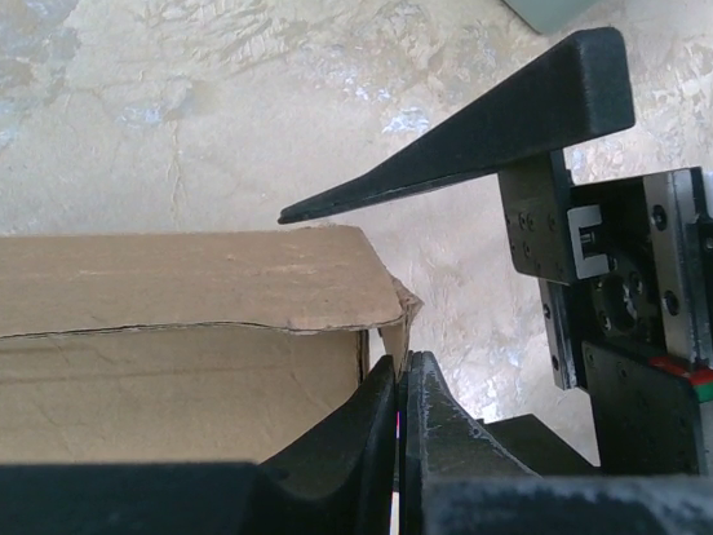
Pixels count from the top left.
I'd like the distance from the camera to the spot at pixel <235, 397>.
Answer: approximately 175 millimeters
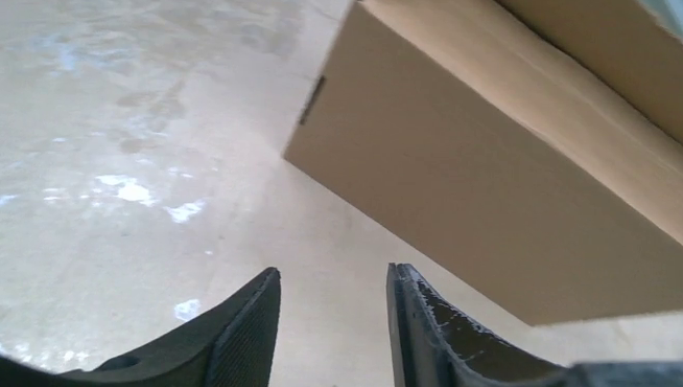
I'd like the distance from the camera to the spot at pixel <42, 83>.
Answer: approximately 326 millimeters
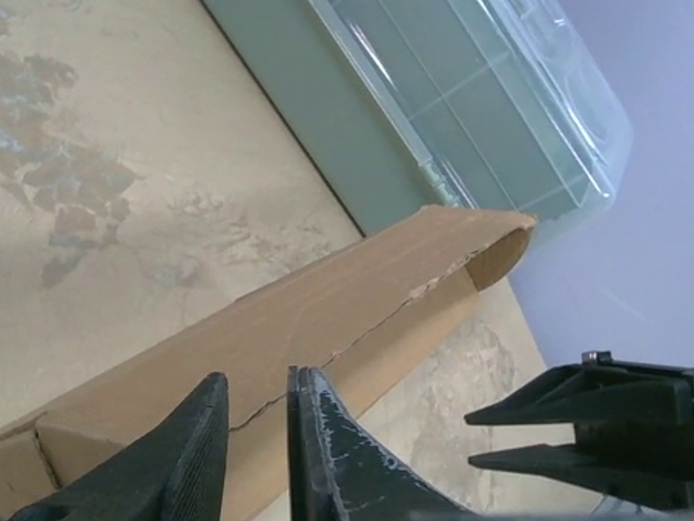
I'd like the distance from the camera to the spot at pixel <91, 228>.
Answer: approximately 420 millimeters
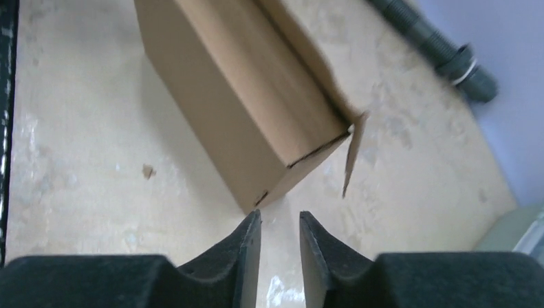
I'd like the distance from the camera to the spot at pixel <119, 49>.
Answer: approximately 400 millimeters
